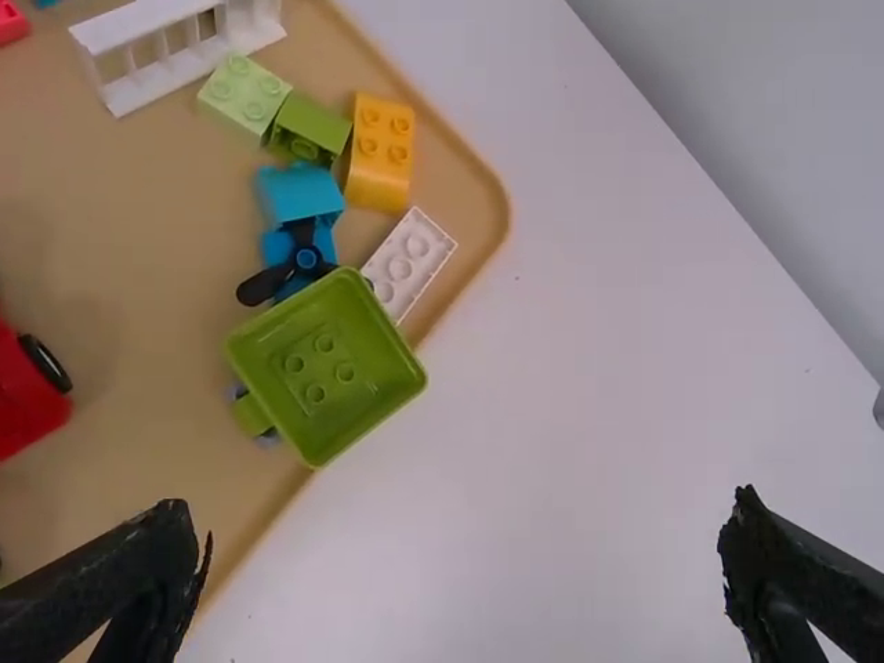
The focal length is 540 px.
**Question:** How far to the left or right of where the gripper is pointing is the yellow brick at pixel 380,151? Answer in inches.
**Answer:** 1.5 in to the left, more or less.

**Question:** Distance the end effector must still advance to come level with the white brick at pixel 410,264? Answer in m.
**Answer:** 0.201 m ahead.

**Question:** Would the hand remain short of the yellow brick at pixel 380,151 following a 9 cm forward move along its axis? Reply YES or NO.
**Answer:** YES

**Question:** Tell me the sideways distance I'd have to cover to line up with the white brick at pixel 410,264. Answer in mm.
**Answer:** Something like 23 mm to the left.

